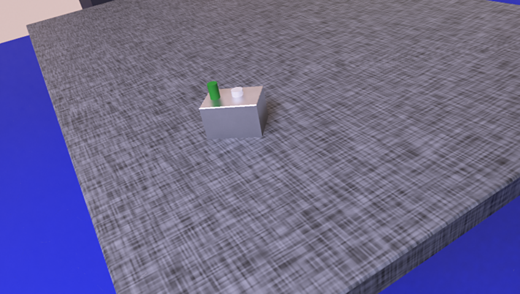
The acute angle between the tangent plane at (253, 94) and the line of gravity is 90 deg.
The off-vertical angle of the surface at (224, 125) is 0 deg.
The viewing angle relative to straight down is 57 deg.
